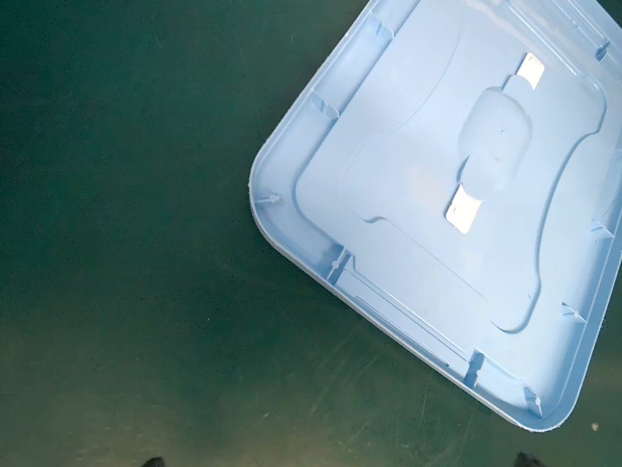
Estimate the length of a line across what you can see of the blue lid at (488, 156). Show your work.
Actual size ≈ 24.9 cm
Edge pixels: (338, 44), (621, 255)
Apparent size = √((621 − 338)² + (255 − 44)²) = 353 px
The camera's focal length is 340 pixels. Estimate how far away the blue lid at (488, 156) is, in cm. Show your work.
Depth = focal length × actual size ÷ apparent size = 340 × 24.9 ÷ 353 = 24.0 cm
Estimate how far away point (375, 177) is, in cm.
21.1
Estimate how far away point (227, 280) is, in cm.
18.0
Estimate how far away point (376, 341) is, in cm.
20.0
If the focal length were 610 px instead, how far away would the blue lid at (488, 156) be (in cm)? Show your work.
Depth = focal length × actual size ÷ apparent size = 610 × 24.9 ÷ 353 = 43.0 cm
